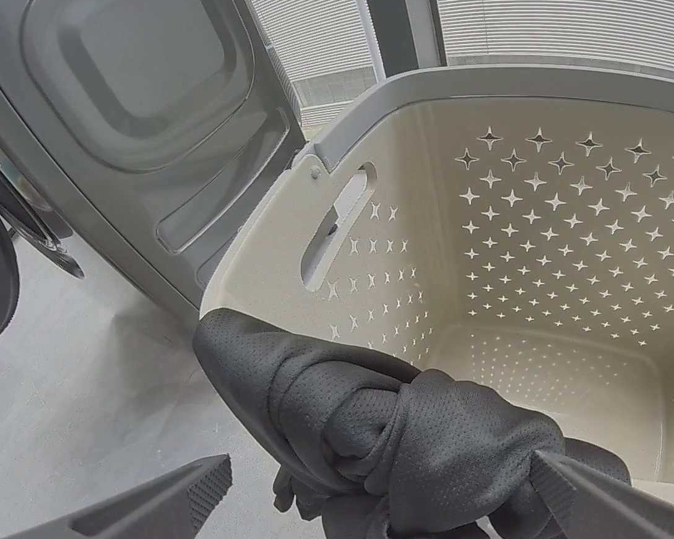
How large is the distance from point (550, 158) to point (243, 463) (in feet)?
1.763

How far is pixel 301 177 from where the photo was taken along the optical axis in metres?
0.181

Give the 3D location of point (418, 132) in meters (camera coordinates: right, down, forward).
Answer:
(0.066, -0.116, 0.254)

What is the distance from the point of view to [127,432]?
1.766 ft

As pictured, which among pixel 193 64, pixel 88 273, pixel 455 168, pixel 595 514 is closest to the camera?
pixel 595 514

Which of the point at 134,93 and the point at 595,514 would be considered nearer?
the point at 595,514

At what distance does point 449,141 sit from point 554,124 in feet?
0.285

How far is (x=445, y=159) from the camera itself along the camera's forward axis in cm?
27.0

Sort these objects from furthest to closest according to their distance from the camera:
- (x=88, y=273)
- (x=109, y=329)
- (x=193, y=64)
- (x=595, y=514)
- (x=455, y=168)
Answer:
(x=109, y=329), (x=88, y=273), (x=193, y=64), (x=455, y=168), (x=595, y=514)

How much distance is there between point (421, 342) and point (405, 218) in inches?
6.72

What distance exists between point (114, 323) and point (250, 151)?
667 mm

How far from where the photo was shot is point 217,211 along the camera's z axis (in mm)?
425

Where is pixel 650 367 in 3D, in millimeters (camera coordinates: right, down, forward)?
(410, 122, 293)

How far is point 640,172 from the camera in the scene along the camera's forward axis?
7.31 inches

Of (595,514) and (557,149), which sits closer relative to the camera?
(595,514)

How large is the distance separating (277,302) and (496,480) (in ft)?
0.416

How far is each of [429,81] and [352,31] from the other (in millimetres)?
521

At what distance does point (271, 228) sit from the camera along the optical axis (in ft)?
0.531

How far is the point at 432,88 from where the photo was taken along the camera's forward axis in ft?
0.750

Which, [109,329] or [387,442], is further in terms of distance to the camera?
[109,329]

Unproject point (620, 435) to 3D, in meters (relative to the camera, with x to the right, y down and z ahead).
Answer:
(0.341, 0.197, 0.268)

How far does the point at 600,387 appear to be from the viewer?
0.315m

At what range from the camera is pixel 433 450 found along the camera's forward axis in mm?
81
